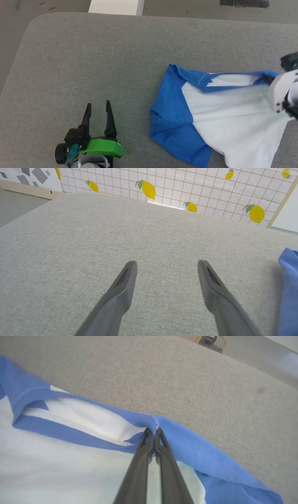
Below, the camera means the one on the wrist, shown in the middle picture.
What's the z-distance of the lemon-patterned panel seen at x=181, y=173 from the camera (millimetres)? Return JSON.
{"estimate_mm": 746}

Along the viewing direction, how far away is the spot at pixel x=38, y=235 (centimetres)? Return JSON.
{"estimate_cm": 25.2}

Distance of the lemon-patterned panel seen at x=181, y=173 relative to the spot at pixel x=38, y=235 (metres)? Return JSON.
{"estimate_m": 0.692}

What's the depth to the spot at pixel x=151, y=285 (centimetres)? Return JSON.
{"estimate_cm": 18.1}

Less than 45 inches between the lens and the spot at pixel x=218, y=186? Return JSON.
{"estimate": true}

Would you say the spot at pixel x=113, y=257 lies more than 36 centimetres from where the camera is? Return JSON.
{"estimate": false}

